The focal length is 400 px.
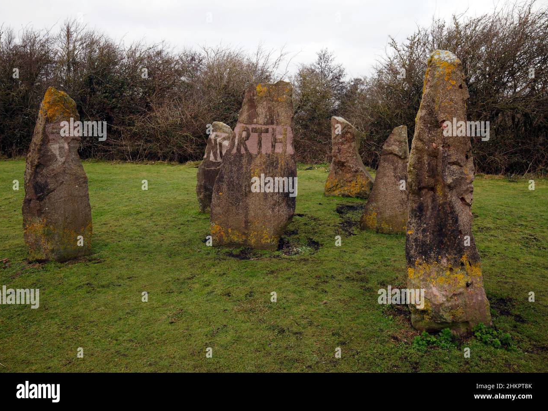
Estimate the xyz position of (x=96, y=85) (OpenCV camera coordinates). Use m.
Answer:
(-7.04, -4.76, 16.07)

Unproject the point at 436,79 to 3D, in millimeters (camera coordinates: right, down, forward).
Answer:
(1463, -1133, 3628)

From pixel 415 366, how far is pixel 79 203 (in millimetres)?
4577

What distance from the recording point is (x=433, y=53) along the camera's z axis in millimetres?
3790

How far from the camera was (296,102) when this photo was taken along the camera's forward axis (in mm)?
17812

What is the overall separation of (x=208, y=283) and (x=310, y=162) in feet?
39.5

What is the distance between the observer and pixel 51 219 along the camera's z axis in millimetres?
5248

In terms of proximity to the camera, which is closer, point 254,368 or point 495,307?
point 254,368

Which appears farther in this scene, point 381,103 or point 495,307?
point 381,103

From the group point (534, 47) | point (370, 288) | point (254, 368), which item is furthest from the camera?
point (534, 47)

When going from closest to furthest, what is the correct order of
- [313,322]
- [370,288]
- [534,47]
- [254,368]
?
[254,368]
[313,322]
[370,288]
[534,47]

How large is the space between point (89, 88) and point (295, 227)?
41.7 ft

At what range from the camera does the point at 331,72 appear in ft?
77.0

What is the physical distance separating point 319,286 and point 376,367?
1.62 metres

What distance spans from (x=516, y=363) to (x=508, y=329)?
1.77ft

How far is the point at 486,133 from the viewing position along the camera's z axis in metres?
12.8

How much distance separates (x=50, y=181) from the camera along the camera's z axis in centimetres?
522

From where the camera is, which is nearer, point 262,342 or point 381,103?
point 262,342

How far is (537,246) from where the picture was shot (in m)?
6.22

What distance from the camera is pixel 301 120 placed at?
17812 millimetres

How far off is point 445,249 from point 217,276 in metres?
2.78

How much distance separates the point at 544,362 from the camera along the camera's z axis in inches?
129

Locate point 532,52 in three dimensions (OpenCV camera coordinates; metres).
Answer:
(7.77, -4.60, 12.12)
